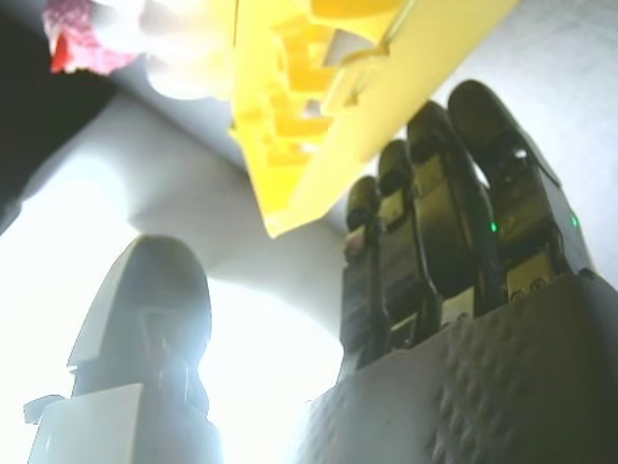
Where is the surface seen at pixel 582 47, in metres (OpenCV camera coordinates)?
(0.088, -0.060, 0.130)

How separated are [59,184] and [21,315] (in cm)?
13.3

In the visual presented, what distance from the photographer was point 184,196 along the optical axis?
18.27 inches

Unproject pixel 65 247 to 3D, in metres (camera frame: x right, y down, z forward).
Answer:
(-0.227, 0.016, 0.438)

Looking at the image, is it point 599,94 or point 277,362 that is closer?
point 599,94

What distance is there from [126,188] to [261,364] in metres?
0.227

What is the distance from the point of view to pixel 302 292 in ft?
1.360

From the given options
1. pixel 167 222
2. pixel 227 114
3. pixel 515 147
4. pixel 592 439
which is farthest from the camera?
pixel 167 222

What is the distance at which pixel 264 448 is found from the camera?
37.7cm

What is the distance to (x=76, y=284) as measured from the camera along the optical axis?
0.426 m

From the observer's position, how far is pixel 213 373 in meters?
0.397

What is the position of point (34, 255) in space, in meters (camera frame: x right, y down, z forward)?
(-0.252, 0.023, 0.432)

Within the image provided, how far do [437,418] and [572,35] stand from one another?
0.129m

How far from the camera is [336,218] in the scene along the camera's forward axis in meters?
0.409

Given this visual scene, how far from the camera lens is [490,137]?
99mm

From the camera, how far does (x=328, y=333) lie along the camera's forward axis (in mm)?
394

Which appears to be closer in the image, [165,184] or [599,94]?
[599,94]

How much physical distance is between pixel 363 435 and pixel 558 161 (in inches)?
5.85

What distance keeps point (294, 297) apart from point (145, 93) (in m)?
0.261

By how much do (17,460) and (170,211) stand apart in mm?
255

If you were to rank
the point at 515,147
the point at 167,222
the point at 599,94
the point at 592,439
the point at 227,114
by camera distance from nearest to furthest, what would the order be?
the point at 592,439 → the point at 515,147 → the point at 599,94 → the point at 227,114 → the point at 167,222

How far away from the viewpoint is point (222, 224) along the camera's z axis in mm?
451
